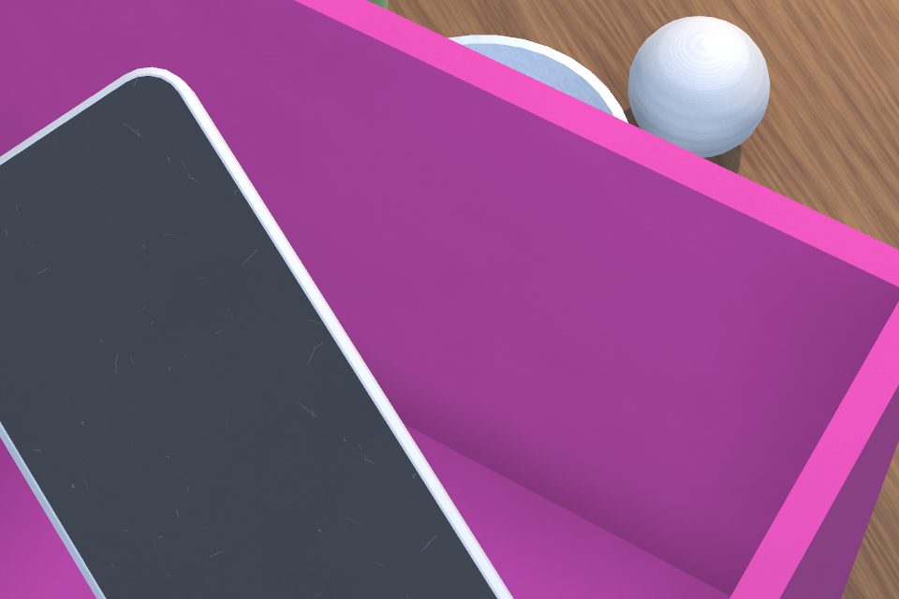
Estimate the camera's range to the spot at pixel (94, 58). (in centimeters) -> 51.1
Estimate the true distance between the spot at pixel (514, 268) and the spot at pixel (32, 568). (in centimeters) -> 16.4
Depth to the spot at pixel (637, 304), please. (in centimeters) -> 46.4
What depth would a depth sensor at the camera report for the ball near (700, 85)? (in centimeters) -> 59.7
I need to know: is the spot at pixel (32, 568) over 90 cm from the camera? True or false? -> false
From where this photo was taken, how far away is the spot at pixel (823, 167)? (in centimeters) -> 62.7
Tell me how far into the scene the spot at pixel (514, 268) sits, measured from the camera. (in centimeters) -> 48.1
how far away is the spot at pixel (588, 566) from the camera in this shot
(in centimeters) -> 55.9
